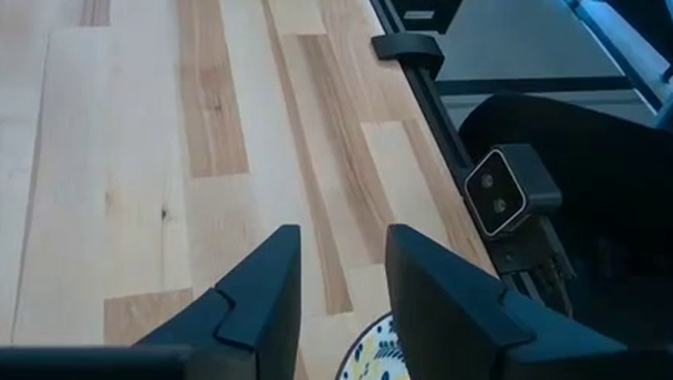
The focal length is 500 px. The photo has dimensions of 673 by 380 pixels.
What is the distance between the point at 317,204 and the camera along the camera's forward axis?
12.61 inches

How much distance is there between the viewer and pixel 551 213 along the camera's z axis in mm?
295

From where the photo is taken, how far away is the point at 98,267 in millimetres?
266

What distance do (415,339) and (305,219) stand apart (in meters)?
0.224

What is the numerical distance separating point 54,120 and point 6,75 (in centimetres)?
5.6

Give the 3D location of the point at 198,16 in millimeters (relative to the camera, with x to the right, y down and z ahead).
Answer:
(-116, -145, 400)

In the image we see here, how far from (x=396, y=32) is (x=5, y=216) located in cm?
32.4

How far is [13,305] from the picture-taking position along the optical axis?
24.5 centimetres

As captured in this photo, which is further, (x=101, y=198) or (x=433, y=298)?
(x=101, y=198)

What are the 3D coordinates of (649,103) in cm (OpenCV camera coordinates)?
(115.0, -32.1, 188.2)

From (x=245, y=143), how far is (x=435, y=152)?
0.452 ft

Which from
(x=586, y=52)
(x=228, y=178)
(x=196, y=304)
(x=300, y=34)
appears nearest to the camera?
(x=196, y=304)

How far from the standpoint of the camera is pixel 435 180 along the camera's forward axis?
0.353 metres

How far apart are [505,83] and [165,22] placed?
1.584m

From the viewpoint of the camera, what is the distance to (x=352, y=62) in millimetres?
406

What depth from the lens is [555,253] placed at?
0.945 ft

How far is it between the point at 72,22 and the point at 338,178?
244mm

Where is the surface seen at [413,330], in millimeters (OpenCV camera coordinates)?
(14, 25, 90)

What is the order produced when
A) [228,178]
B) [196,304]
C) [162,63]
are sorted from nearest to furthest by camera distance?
[196,304]
[228,178]
[162,63]

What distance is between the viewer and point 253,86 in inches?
14.45

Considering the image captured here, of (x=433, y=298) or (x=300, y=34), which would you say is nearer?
(x=433, y=298)

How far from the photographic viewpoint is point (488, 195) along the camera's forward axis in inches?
12.50
